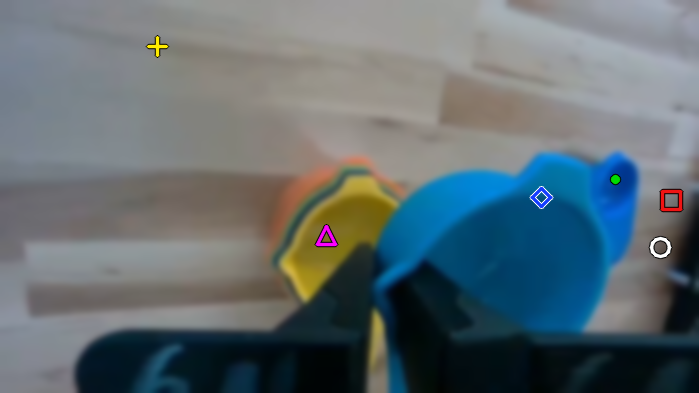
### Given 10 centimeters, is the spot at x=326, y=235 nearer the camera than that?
no

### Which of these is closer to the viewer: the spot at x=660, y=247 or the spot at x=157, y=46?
the spot at x=157, y=46

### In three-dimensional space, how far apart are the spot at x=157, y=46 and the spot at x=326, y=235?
14.3 centimeters

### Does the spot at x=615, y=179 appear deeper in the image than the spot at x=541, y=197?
yes

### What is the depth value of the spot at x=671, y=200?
39.1 centimeters

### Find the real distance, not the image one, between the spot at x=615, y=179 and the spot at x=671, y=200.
13.4 centimeters

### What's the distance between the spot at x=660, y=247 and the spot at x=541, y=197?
43.8 centimeters

